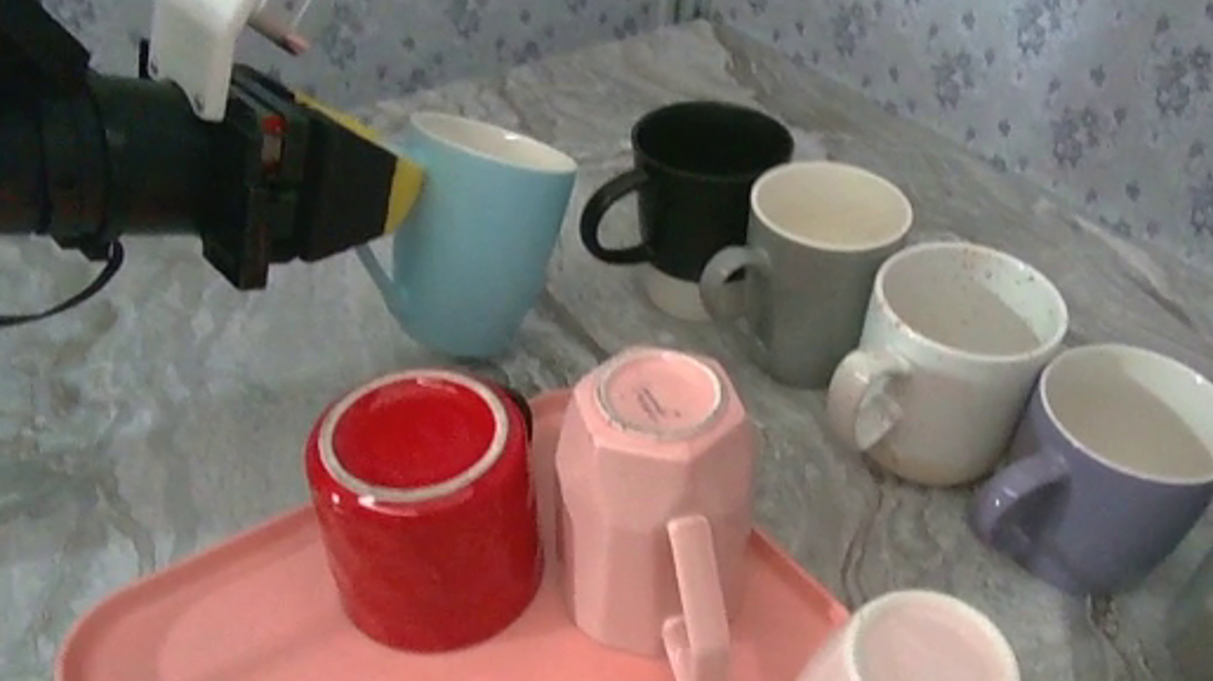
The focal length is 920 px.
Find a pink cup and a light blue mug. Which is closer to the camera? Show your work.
Pink cup: pixel (655, 458), depth ≈ 31.5 cm
Light blue mug: pixel (476, 239), depth ≈ 43.1 cm
Compare the depths: 31.5 < 43.1
Closer: pink cup
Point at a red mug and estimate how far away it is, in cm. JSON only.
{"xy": [420, 481], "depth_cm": 33.3}
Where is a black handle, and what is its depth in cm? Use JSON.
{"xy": [634, 180], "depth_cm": 48.7}
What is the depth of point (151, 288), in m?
0.535
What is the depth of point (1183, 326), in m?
0.583
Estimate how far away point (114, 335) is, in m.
0.505
